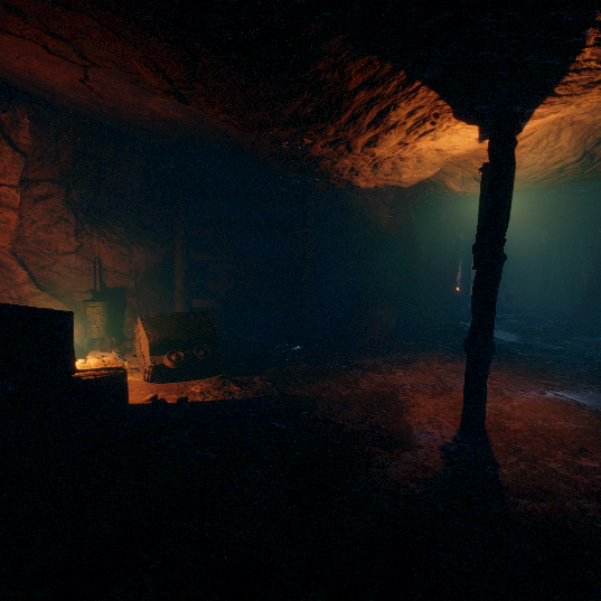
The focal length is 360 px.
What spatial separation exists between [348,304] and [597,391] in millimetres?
6784

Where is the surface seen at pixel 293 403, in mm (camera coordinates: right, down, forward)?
(-101, 1819, 6350)

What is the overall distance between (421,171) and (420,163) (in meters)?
0.32

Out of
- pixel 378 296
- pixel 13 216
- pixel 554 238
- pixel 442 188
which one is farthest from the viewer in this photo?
pixel 554 238

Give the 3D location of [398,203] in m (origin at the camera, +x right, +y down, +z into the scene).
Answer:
(3.04, -2.98, 10.79)

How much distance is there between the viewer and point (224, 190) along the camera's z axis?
9823 millimetres

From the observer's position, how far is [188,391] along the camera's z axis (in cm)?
690

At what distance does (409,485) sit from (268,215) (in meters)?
7.54

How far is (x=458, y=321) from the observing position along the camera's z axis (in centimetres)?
1498

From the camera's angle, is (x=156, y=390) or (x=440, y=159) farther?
(x=440, y=159)

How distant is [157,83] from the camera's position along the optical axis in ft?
14.2

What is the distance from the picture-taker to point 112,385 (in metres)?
5.30

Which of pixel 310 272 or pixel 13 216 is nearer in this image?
pixel 13 216

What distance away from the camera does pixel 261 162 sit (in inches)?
316

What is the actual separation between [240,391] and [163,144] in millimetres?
6158

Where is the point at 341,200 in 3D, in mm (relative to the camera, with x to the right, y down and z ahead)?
(1297, -3055, 10917)

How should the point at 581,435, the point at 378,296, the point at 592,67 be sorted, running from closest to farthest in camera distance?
the point at 592,67 < the point at 581,435 < the point at 378,296

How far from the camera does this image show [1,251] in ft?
26.7

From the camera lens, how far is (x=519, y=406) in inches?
252

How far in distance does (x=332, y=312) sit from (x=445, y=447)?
649 centimetres

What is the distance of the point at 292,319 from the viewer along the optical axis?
1050 cm

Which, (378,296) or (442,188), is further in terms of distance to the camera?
(378,296)

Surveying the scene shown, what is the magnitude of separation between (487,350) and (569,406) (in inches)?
102
